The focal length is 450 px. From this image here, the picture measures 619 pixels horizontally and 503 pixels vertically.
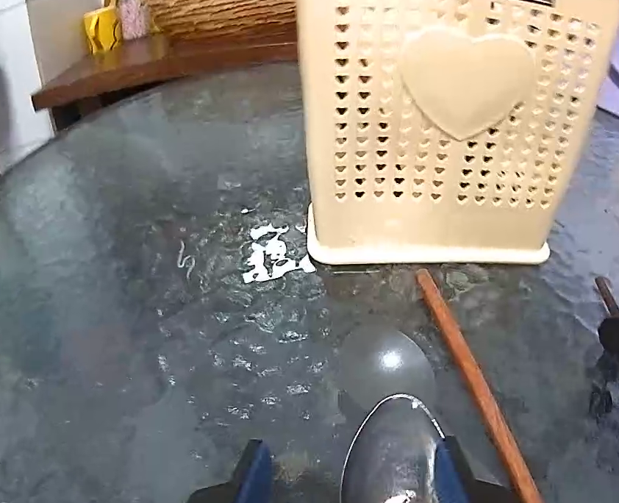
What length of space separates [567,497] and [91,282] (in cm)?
25.6

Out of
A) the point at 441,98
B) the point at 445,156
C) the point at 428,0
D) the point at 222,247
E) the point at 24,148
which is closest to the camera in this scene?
the point at 428,0

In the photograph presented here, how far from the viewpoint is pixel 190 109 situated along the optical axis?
0.459 meters

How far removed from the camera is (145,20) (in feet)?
3.045

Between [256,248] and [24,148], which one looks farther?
[24,148]

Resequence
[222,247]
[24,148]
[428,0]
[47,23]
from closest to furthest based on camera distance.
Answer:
[428,0] → [222,247] → [47,23] → [24,148]

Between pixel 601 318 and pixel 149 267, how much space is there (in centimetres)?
24.5

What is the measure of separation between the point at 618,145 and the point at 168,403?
18.63 inches

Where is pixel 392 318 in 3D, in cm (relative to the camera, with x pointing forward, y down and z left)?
(20.1, 3.0, -3.8)

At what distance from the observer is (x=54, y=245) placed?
27.1 cm

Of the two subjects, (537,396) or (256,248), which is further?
(256,248)

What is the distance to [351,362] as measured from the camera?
17.8cm

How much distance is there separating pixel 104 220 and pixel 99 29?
862 mm

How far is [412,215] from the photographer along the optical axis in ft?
0.707

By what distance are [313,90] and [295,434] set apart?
13.5cm

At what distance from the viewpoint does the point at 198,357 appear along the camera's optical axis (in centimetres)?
18.9

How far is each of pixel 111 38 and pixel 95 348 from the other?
0.988 meters

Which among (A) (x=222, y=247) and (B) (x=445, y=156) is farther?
(A) (x=222, y=247)

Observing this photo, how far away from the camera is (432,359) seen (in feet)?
0.594

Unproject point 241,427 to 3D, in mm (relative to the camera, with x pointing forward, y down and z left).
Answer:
(160, 65, 27)

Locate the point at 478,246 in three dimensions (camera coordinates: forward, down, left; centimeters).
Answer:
(22.5, -0.4, -8.8)

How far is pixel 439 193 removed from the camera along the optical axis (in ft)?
0.676

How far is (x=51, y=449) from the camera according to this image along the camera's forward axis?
153 mm
